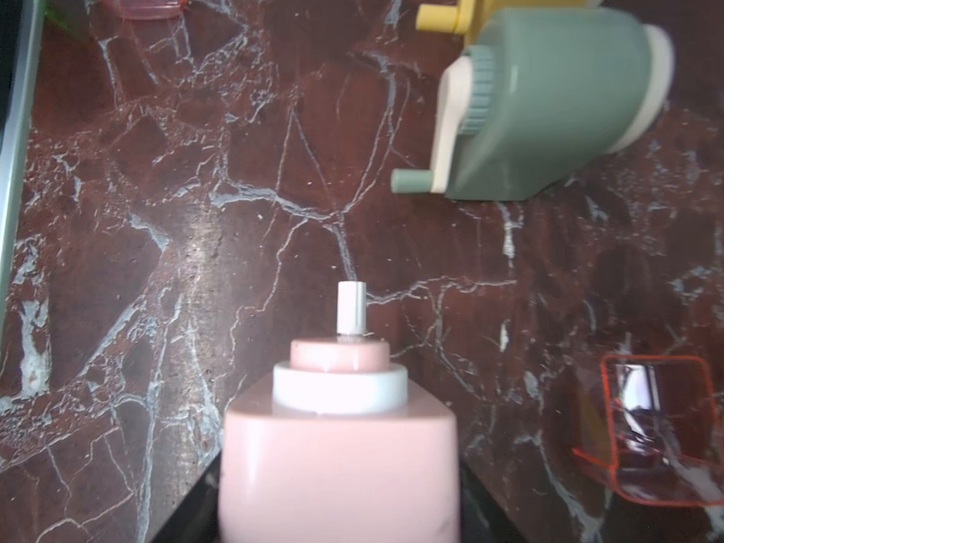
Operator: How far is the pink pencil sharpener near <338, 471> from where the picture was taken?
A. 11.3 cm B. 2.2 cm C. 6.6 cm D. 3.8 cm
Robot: C
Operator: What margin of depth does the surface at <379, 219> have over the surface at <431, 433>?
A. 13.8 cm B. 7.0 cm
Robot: A
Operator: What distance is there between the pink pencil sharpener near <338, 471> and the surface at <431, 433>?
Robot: 2.0 cm
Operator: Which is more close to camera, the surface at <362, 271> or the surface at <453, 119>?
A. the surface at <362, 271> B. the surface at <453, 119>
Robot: B
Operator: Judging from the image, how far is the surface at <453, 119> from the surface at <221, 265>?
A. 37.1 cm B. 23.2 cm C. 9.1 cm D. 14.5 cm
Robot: D
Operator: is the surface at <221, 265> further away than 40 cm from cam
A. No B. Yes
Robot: A
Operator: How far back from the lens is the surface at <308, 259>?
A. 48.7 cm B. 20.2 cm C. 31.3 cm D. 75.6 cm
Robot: B
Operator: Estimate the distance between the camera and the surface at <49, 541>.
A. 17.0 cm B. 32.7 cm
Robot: A
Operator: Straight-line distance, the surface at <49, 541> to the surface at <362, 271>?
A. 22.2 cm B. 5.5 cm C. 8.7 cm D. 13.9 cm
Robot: A
